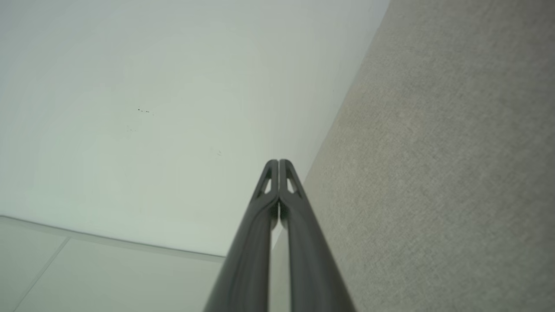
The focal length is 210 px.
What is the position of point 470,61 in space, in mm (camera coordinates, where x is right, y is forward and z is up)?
(154, 160, 72)

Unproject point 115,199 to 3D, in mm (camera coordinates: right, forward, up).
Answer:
(-670, 868, -196)

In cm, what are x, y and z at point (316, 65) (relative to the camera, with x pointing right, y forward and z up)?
(11.0, 56.9, 23.5)

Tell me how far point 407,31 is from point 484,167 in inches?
7.55

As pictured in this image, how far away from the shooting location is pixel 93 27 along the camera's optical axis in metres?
0.533

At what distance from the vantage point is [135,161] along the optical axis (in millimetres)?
761

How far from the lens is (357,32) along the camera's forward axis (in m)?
0.524

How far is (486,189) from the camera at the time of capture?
13.2 centimetres

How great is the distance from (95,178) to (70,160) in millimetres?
106

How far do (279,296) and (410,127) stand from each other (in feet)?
1.480

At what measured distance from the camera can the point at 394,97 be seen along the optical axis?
0.241 m

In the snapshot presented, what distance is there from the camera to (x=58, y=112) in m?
0.666

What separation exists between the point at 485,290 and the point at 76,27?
2.892ft

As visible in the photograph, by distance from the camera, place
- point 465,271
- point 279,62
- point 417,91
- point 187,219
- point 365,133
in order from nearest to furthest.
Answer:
point 465,271, point 417,91, point 365,133, point 279,62, point 187,219

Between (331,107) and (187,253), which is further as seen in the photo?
(187,253)

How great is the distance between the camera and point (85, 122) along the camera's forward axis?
681 millimetres

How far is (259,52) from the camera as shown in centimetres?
55.7

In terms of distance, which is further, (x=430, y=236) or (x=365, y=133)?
(x=365, y=133)

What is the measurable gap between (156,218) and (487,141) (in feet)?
3.534

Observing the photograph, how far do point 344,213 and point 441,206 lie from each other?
0.137m

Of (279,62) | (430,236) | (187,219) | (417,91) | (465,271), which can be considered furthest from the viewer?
(187,219)

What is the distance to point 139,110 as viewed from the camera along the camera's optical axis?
2.149ft

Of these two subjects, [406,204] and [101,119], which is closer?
[406,204]
